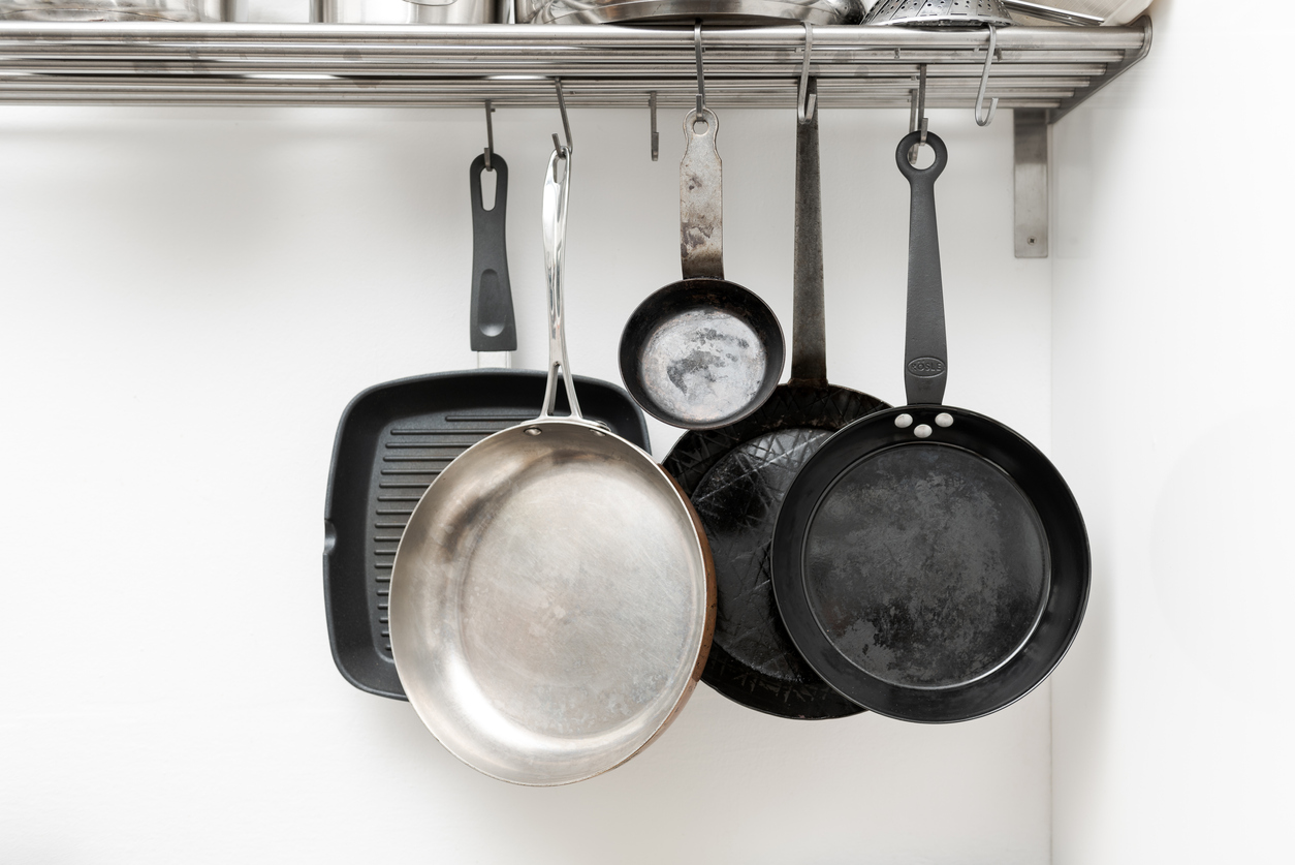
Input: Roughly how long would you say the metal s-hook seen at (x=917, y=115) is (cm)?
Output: 7.4 centimeters
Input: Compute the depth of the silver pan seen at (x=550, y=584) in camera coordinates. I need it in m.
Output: 0.801 meters
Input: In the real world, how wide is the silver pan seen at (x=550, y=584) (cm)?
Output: 24.2 centimeters
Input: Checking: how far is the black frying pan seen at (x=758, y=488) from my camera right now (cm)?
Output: 81.5 centimeters
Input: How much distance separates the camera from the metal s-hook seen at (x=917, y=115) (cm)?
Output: 78.1 centimeters
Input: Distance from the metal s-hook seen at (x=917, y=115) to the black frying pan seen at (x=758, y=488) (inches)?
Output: 12.1 inches
